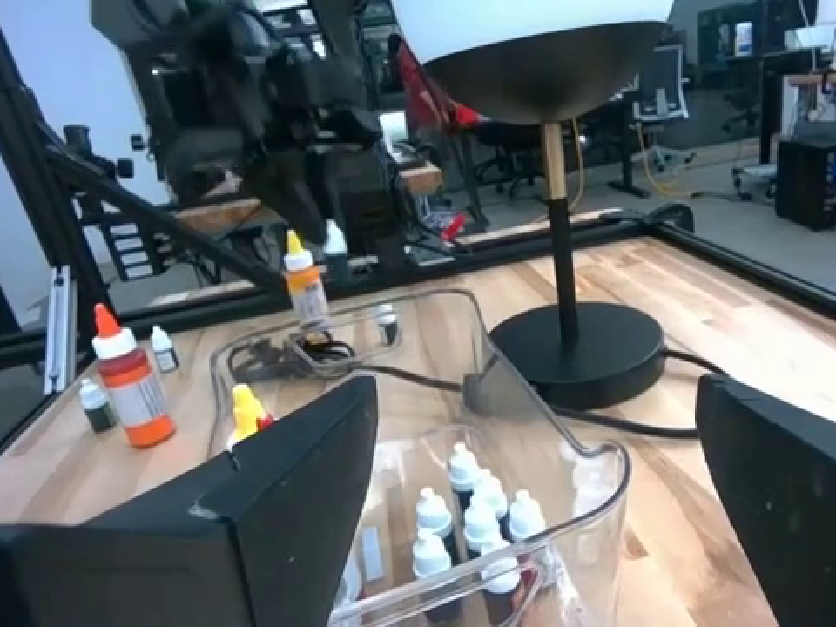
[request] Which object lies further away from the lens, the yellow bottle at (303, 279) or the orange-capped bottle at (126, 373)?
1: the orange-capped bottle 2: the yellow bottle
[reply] 2
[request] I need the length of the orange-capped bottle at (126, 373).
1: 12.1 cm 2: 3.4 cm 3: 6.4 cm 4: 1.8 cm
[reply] 1
